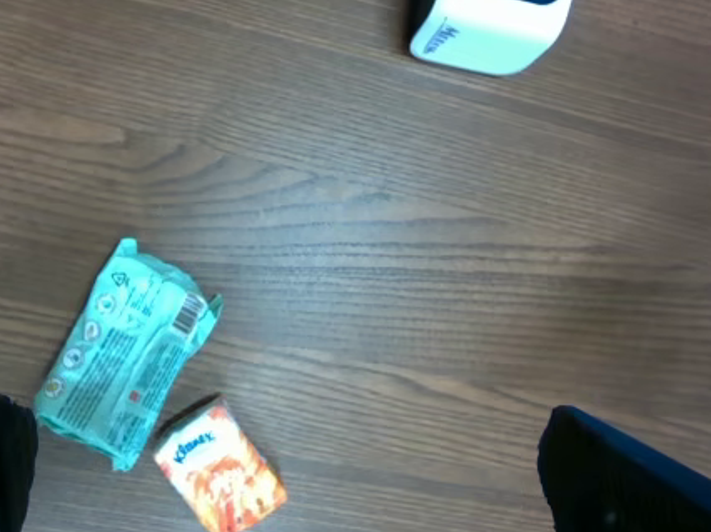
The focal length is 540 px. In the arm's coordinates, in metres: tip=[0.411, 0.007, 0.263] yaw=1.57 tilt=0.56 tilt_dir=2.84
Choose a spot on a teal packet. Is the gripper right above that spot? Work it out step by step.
Teal packet: pixel (149, 317)
Spot straight below the gripper: (207, 320)
Offset right in the image ≈ -0.035 m
Offset up in the image ≈ 0.002 m
Image right, in the arm's axes = (cos(yaw), sin(yaw)) = (cos(1.57), sin(1.57)) = (0.001, 1.000)
Image up, in the arm's axes = (-sin(yaw), cos(yaw)) = (-1.000, 0.001)
Move = offset right × image right + offset up × image up = -0.035 × (0.001, 1.000) + 0.002 × (-1.000, 0.001) = (-0.002, -0.035) m
Target = tip + move = (0.411, 0.007) + (-0.002, -0.035) = (0.409, -0.028) m
Length of the move = √((-0.002)² + (-0.035)²) = 0.035 m
Lined up (within 0.02 m)? 0.035 ≥ 0.02, so no
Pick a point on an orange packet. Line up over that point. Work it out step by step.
Orange packet: pixel (216, 469)
Spot straight below the gripper: (207, 320)
Offset right in the image ≈ 0.007 m
Offset up in the image ≈ -0.089 m
Image right, in the arm's axes = (cos(yaw), sin(yaw)) = (cos(1.57), sin(1.57)) = (0.001, 1.000)
Image up, in the arm's axes = (-sin(yaw), cos(yaw)) = (-1.000, 0.001)
Move = offset right × image right + offset up × image up = 0.007 × (0.001, 1.000) + (-0.089) × (-1.000, 0.001) = (0.089, 0.007) m
Target = tip + move = (0.411, 0.007) + (0.089, 0.007) = (0.500, 0.014) m
Length of the move = √(0.089² + 0.007²) = 0.089 m
Already lined up (within 0.02 m)? 0.089 ≥ 0.02, so no
